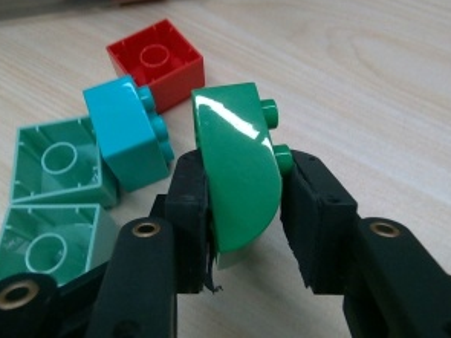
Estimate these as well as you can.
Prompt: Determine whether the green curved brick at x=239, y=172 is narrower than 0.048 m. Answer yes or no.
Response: yes

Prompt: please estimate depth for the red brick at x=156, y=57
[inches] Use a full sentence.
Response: The distance between the lens and the red brick at x=156, y=57 is 6.0 in.

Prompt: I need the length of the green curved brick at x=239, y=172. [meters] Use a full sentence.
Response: Along its longest axis, the green curved brick at x=239, y=172 measures 0.040 m.

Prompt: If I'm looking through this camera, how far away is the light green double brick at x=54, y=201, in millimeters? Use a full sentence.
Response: The distance between the lens and the light green double brick at x=54, y=201 is 118 mm.

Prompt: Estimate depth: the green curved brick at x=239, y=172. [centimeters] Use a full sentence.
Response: The camera sees the green curved brick at x=239, y=172 at a depth of 8.4 cm.

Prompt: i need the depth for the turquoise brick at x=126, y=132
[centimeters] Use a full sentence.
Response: Seen from the camera, the turquoise brick at x=126, y=132 lies at a depth of 11.5 cm.

